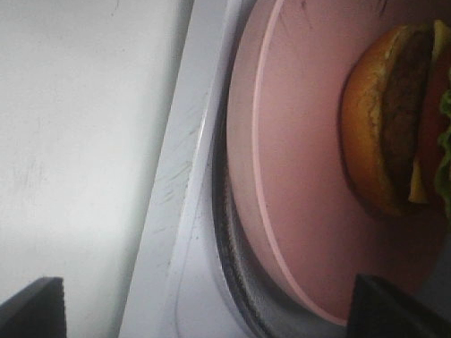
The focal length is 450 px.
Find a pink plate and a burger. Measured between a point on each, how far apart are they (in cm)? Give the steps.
Pink plate: at (313, 237), depth ~ 23.8 cm
Burger: at (417, 106), depth ~ 21.8 cm
Gap across the image ~ 8.0 cm
Depth gap = 23.8 - 21.8 = 2.0 cm
Total distance = sqrt(gap across the image**2 + depth gap**2) = sqrt(8.0**2 + 2.0**2) = 8.2 cm
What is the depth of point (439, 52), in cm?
21.8
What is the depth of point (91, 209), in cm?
22.2
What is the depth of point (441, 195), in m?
0.213
